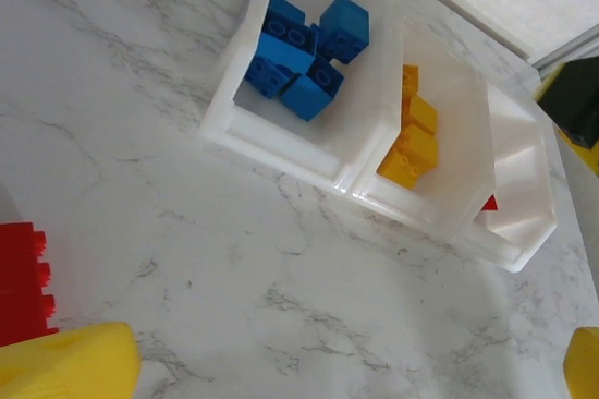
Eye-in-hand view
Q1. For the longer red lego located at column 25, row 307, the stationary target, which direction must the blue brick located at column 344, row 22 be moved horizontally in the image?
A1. Left

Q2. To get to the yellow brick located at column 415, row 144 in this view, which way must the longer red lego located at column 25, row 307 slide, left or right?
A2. Right

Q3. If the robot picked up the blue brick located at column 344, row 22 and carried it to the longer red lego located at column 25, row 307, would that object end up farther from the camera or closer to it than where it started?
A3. Closer

